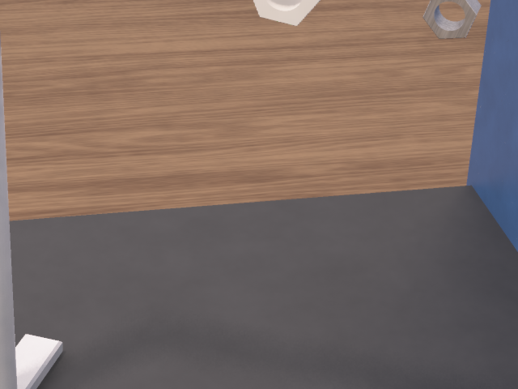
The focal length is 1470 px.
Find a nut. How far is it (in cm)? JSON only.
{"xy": [448, 27], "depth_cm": 79.7}
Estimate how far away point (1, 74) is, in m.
0.906
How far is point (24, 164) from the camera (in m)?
3.115
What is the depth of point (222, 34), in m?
3.742
